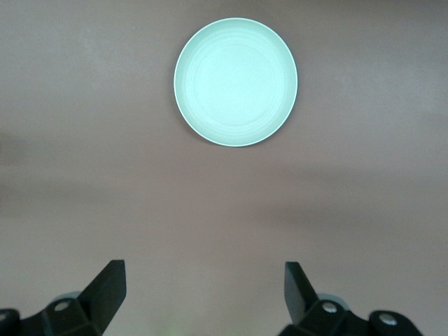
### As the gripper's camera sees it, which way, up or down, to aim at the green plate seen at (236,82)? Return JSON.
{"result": "up"}

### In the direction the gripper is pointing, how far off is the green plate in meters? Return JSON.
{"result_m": 0.369}

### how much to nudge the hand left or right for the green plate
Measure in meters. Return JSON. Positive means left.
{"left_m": -0.034}

